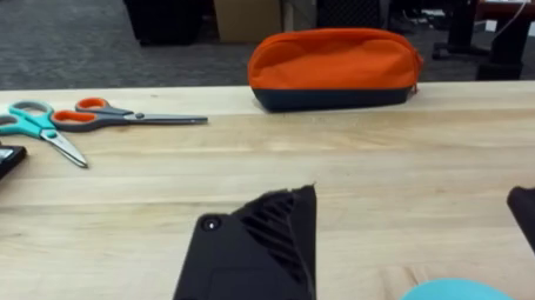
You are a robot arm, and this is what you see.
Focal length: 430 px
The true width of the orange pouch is 10.7 cm.
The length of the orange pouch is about 24.4 cm.
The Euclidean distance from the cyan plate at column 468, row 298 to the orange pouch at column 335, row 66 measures 35.2 cm.
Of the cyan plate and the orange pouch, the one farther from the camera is the orange pouch.
